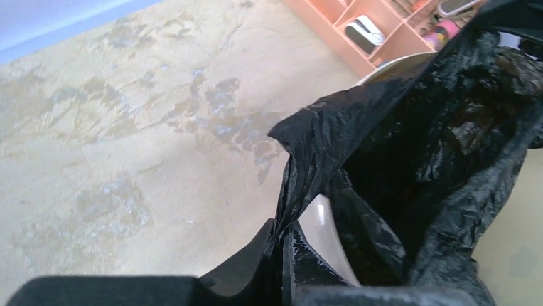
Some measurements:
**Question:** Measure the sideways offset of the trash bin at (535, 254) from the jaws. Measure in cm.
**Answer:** 22 cm to the right

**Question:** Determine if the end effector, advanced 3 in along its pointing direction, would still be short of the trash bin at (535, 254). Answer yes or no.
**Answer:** no

